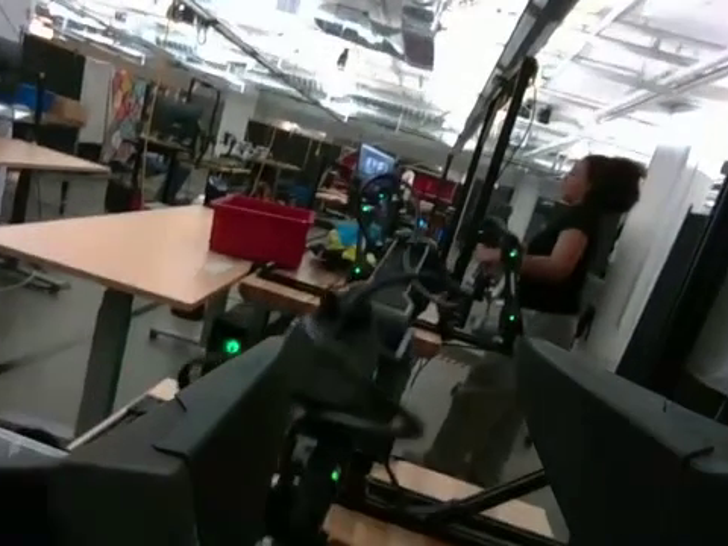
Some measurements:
the point at (639, 442) distance from lens: 7 cm
the point at (304, 307) camera distance: 190 cm
further back: the point at (408, 117) or the point at (302, 461): the point at (408, 117)
the point at (240, 379) range from camera: 8 cm
the point at (408, 117) / the point at (304, 307) distance: 426 cm
the point at (639, 442)–the point at (158, 53) distance: 643 cm
d(the point at (240, 379), the point at (384, 99)): 588 cm
